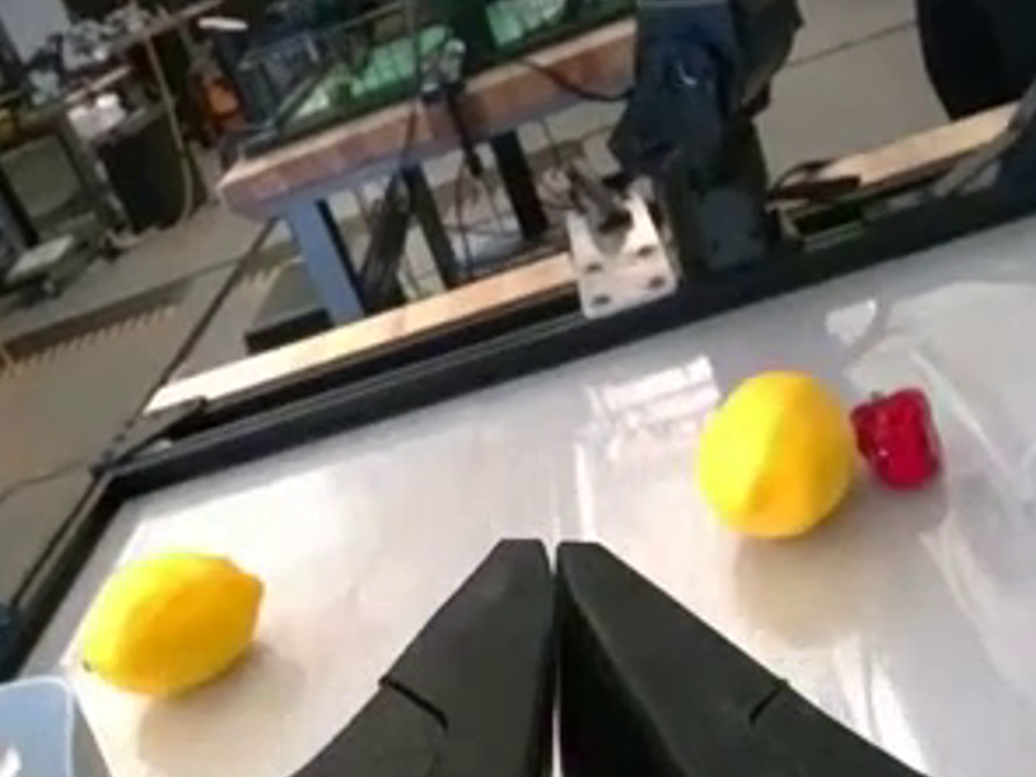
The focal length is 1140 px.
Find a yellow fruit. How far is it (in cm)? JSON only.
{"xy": [173, 617], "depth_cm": 42.3}
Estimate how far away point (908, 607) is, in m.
0.337
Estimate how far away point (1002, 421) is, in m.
0.403
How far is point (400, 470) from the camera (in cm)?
54.5
